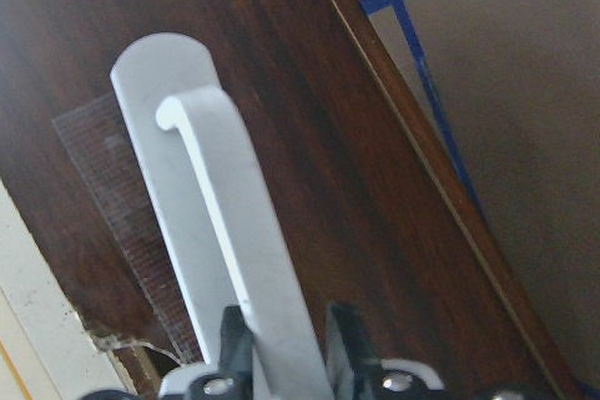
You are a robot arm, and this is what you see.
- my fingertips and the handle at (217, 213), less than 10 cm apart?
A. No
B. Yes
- B
